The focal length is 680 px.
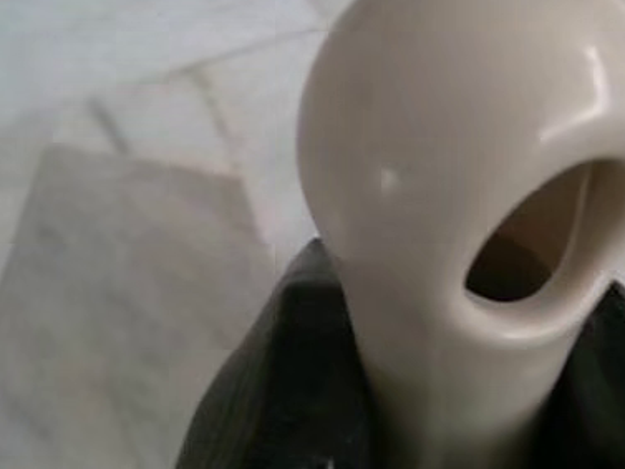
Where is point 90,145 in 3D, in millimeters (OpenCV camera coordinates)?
(-242, -100, 768)

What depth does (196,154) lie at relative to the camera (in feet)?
2.365

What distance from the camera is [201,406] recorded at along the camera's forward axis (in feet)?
0.213

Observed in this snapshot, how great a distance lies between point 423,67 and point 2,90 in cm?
86.0

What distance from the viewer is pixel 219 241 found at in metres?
0.693

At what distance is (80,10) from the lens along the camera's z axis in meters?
0.824

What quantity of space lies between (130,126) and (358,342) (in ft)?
2.414

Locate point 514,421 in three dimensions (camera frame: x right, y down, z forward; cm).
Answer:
(2.0, 1.8, 6.4)

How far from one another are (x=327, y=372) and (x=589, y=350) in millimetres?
26

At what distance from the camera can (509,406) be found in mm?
62

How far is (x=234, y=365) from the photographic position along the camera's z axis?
6.5 centimetres

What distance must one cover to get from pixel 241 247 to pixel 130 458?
23.4cm

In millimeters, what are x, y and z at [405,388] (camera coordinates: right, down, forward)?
(9, 14, 62)

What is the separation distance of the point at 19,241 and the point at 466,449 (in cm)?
76.1

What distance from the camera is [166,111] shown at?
74.9 cm

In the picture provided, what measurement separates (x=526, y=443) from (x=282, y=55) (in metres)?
0.700

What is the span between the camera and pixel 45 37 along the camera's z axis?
82.9 cm

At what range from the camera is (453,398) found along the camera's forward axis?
0.199ft
